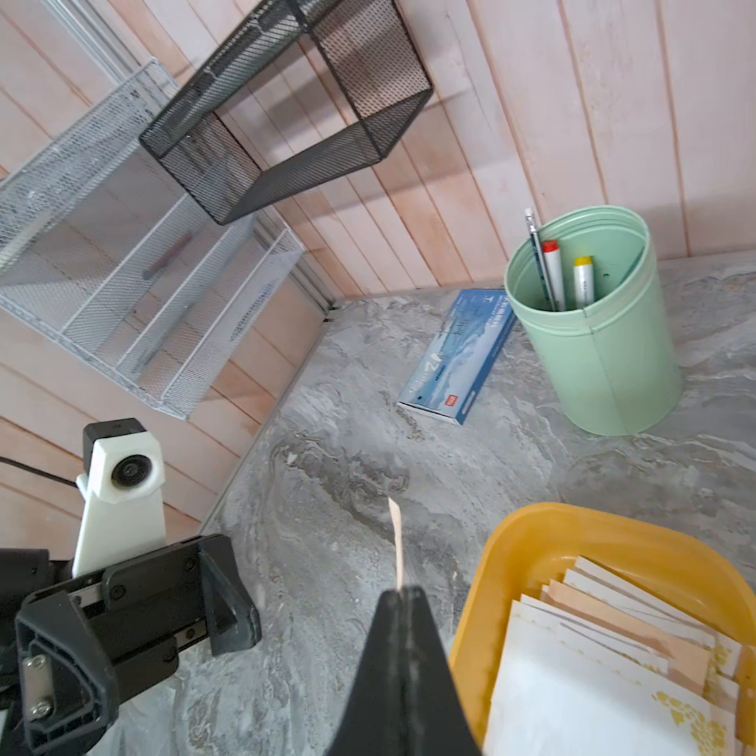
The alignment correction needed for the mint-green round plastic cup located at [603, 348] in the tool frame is 144 millimetres to the right and 36 millimetres down.
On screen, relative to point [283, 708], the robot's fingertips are higher.
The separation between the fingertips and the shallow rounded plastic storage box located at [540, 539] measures 278 millimetres.
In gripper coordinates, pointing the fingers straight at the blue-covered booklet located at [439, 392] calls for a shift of 39 millimetres to the right and 169 millimetres down.
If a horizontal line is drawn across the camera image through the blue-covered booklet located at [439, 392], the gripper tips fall below it.
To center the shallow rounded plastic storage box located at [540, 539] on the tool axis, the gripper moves 107 millimetres to the right and 176 millimetres down.
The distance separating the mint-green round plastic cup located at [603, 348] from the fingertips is 270 millimetres.
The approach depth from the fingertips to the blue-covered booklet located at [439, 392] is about 403 millimetres.
